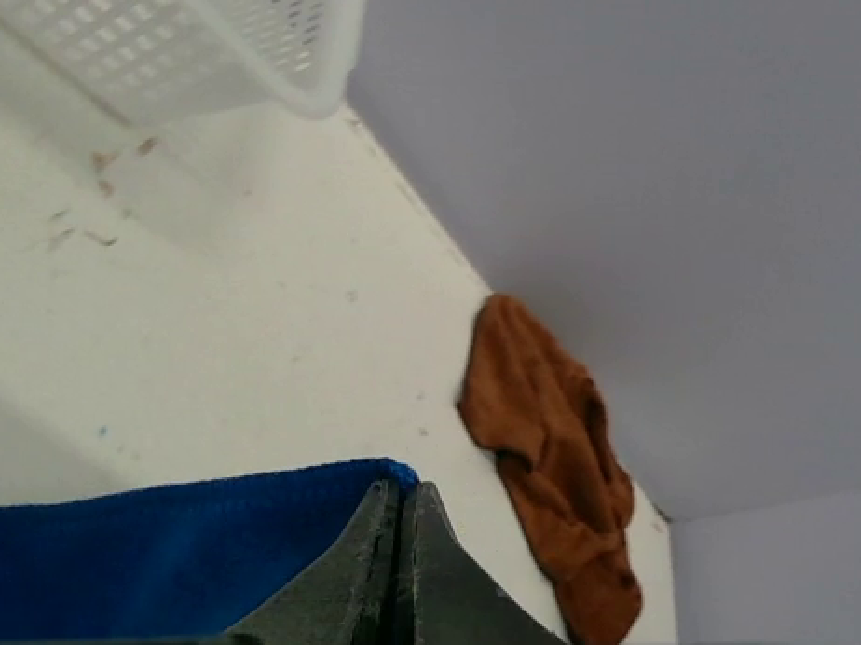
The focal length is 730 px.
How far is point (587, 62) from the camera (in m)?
0.525
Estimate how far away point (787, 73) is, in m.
0.514
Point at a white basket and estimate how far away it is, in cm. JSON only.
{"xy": [172, 19], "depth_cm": 28.1}
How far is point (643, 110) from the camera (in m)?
0.549
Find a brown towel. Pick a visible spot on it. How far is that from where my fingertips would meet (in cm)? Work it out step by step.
Where the fingertips would meet: at (407, 499), depth: about 14.8 cm
Brown towel: at (533, 409), depth: about 63.5 cm
Ahead = object depth - fingertip depth = 63.5 - 14.8 = 48.7 cm
Right of the fingertips: about 8.3 cm
Down from the fingertips: about 0.2 cm
Distance = sqrt(ahead^2 + right^2 + down^2) = sqrt(48.7^2 + 8.3^2 + 0.2^2) = 49.4 cm
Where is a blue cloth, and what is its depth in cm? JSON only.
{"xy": [172, 560], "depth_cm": 17.5}
